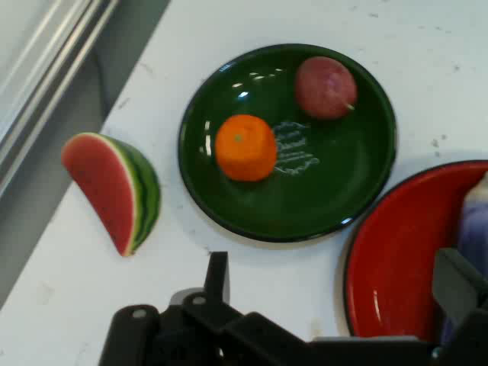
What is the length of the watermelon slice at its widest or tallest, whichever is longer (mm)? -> Roughly 124 mm.
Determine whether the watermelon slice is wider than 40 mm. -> Yes
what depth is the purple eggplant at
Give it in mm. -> Somewhere near 395 mm.
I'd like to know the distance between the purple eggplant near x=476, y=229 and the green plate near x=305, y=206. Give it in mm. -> About 154 mm apart.
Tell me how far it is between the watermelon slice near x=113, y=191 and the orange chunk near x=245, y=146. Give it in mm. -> 143 mm
